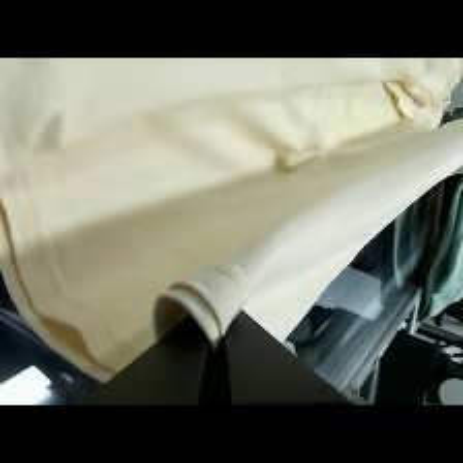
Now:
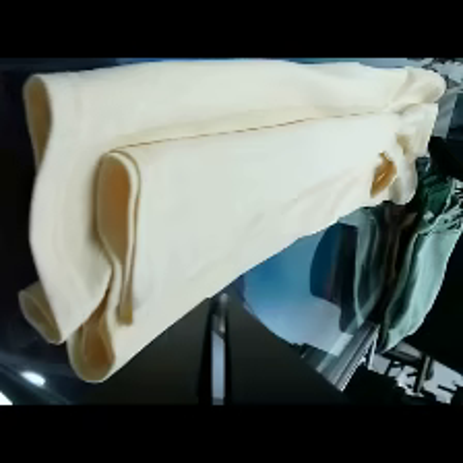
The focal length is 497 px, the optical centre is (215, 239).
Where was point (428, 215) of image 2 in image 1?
out of view
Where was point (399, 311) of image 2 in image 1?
[444, 274]
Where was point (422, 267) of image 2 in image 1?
out of view
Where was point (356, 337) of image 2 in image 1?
[395, 301]
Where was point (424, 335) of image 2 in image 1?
out of view
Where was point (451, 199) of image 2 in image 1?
out of view
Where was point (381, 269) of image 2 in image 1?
[423, 227]
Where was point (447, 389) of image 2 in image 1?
out of view
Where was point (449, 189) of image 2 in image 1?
out of view
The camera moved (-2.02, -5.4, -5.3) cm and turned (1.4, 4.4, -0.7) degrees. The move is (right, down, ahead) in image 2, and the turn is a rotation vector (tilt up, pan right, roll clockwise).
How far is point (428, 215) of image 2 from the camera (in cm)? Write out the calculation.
In image 1: out of view, so can't triangulate
Estimated depth ≈ 94.2 cm
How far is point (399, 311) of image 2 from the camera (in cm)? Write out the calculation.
In image 1: (444, 274)
Lens distortion: small
With the camera's turn undone = (444, 274) rotated by (-1.4, -4.4, 0.7) degrees = (399, 287)
Disparity in y = 287 - 311 = -24 px
Pixels from centre = 287 - 239 = 48 px
Depth = (focal length × move down - pixels from centre × move ahead) / disparity = (497 × (-5.4) - 48 × (-5.3)) / (-24) = (-2683.8 - (-254.4)) / (-24) = -2429.4 / (-24) = 101.2 cm
